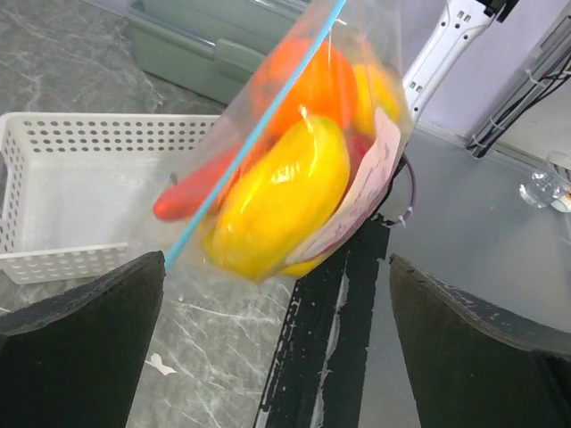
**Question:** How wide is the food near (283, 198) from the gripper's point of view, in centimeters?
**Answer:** 5.3

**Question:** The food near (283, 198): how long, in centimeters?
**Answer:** 10.9

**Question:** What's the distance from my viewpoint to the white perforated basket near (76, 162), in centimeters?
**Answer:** 55.0

